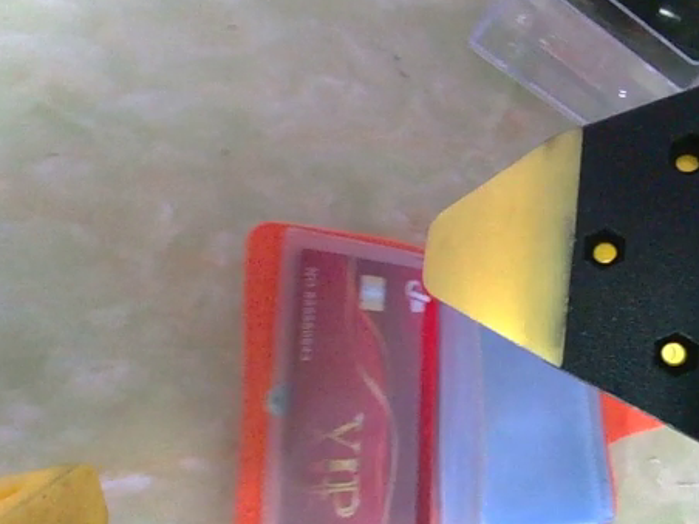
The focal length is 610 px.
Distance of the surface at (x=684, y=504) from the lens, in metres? 0.237 m
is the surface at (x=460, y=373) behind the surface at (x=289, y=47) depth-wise nope
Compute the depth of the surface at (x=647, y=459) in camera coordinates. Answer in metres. 0.236 m
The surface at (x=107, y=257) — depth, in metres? 0.190 m
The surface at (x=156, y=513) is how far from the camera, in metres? 0.179 m
